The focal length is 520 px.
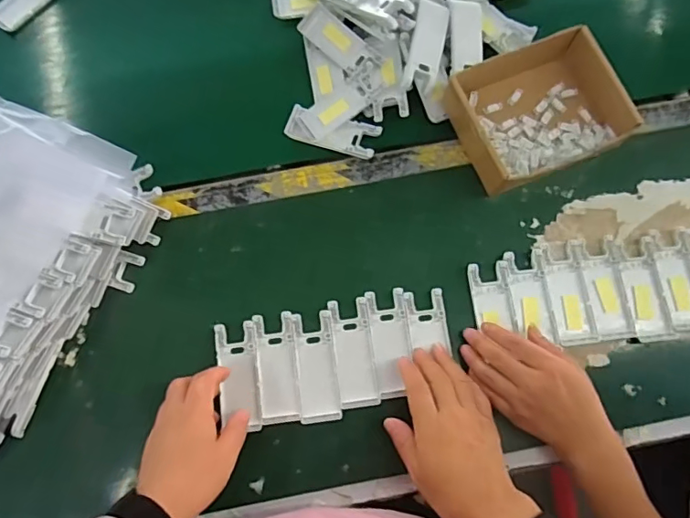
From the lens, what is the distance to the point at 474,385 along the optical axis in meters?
0.480

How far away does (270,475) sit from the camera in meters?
0.504

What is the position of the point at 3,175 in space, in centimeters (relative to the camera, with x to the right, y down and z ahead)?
(-32.0, -7.8, 48.5)

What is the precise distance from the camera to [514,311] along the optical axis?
1.749 feet

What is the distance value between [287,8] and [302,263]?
0.322 meters

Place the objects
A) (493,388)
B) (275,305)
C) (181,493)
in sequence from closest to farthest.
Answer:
(181,493), (493,388), (275,305)

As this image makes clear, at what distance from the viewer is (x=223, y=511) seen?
49.5 centimetres

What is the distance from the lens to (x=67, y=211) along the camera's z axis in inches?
19.95

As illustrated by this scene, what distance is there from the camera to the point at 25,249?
49.0 centimetres

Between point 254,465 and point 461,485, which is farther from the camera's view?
point 254,465

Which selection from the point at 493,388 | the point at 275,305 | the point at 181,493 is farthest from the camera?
the point at 275,305

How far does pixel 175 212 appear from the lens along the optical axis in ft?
1.883

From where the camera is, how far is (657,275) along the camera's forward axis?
54.6cm

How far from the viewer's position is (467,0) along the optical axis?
61.2 centimetres

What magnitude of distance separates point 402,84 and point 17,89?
1.575 feet

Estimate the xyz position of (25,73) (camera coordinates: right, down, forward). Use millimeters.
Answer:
(-402, -234, 648)

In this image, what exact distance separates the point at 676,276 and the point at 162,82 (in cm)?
65.6

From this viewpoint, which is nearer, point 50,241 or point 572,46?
point 50,241

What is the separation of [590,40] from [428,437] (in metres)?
0.453

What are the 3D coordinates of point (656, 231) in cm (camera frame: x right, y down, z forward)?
(33.0, -2.9, 54.8)

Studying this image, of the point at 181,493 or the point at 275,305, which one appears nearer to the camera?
the point at 181,493

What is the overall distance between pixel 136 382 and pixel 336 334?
20.7 cm

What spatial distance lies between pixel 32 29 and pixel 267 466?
1.977 feet
